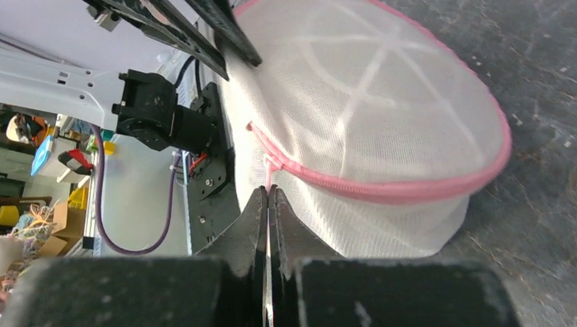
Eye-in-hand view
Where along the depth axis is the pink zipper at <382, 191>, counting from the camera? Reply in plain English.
The photo places the pink zipper at <382, 191> at a depth of 5.6 inches.
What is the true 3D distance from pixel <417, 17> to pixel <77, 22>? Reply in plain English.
Pixel <417, 17> and pixel <77, 22> are 24.7 inches apart.
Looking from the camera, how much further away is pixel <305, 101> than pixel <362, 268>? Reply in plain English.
Compared with pixel <362, 268>, pixel <305, 101> is farther from the lens by 4.8 inches.
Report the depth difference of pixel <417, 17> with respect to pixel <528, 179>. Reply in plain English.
The distance from the camera to pixel <417, 17> exceeds that to pixel <528, 179> by 3.7 inches.
